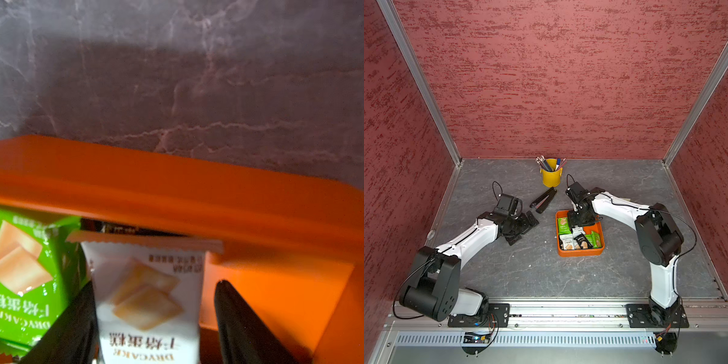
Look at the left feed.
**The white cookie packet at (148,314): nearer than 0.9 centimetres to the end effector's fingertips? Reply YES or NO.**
NO.

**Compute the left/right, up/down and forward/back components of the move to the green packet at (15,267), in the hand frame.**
5.8 centimetres left, 1.9 centimetres up, 0.3 centimetres back.

